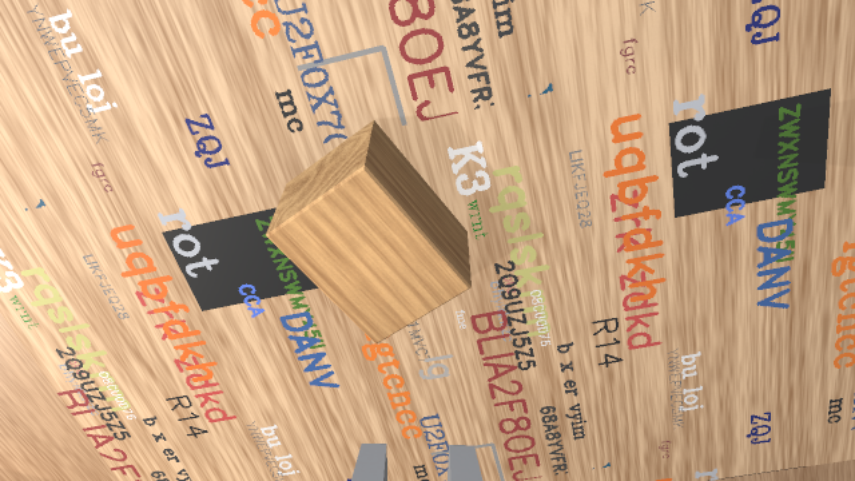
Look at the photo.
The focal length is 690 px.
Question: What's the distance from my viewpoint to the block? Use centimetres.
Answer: ~25.2 centimeters

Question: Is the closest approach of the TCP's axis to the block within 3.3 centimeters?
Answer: Yes

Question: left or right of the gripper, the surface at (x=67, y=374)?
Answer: Left

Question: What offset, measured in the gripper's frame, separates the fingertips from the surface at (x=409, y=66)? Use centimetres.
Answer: Left: 0.5 centimeters, up: 3.8 centimeters, forward: 16.0 centimeters

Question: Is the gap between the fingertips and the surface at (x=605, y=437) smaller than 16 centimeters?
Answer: No

